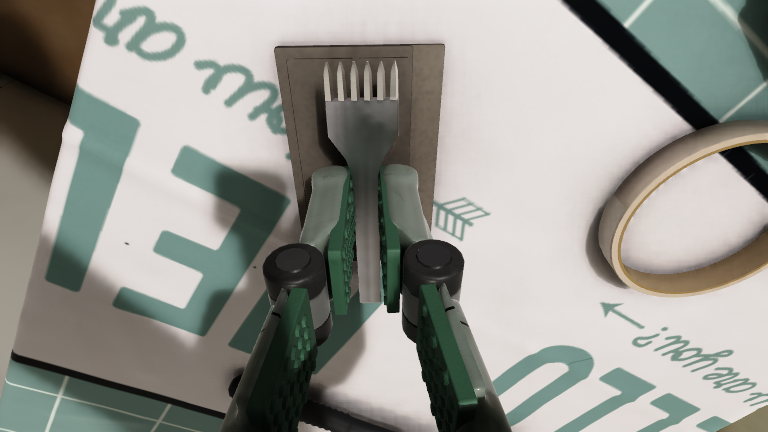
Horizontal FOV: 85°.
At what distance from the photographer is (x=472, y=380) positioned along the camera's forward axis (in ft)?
0.252

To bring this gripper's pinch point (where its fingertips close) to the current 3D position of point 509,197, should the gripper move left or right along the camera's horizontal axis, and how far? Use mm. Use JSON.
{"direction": "right", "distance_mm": 58}

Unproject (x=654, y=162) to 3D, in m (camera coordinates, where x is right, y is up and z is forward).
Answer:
(0.103, 0.020, 0.161)

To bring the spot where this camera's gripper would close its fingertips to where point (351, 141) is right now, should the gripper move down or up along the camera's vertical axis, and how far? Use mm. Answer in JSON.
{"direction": "up", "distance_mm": 24}

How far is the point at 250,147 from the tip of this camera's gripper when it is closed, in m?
0.056

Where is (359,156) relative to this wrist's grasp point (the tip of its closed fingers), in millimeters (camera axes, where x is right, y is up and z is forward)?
(-2, 20, -2)

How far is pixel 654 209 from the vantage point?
182 mm

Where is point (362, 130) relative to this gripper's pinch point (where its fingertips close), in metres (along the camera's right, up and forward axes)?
(-0.001, 0.027, -0.007)

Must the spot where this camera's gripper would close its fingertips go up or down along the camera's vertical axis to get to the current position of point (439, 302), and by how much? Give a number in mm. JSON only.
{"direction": "down", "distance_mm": 18}

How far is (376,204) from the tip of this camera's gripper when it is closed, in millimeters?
11

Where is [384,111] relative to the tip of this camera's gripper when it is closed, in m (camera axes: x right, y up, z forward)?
(0.006, 0.033, -0.010)

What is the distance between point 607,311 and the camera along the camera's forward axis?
8.66 inches

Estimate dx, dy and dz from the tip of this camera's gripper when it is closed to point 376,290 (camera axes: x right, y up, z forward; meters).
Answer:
(0.003, -0.029, 0.034)

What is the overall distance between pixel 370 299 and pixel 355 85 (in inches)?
3.48

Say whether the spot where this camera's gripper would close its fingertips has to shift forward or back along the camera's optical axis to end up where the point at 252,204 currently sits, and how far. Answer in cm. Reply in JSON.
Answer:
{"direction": "forward", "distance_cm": 3.7}

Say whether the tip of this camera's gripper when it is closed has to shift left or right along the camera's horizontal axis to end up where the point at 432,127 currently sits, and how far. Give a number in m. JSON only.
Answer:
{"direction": "right", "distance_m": 0.023}

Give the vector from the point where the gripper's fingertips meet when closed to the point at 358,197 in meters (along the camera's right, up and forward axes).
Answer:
(-0.003, 0.008, 0.007)

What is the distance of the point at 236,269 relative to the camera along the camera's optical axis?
195mm
